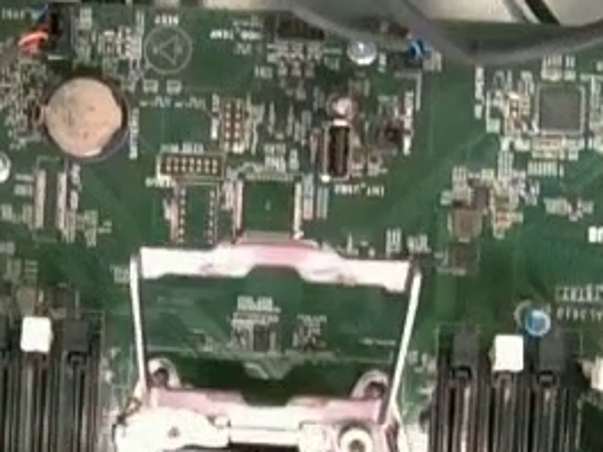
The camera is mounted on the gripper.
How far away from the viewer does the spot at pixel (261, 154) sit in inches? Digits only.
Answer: 9.3
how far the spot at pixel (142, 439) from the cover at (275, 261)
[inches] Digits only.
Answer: 2.3
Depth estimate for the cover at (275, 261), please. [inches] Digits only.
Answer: 8.9
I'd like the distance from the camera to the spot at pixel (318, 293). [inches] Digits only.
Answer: 9.3
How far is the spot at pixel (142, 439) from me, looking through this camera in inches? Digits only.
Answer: 9.3
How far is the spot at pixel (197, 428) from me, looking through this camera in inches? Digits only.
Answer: 8.9
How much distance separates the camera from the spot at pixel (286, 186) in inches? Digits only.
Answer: 9.3
